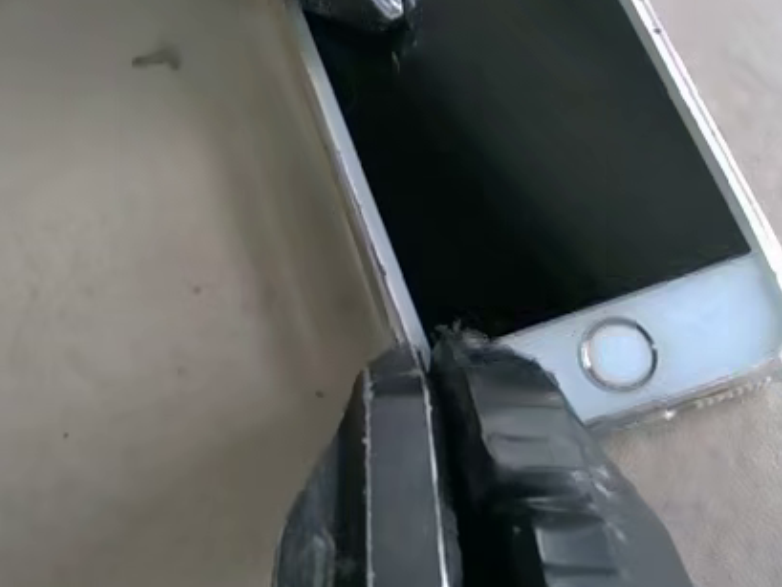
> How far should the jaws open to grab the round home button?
0.01 m
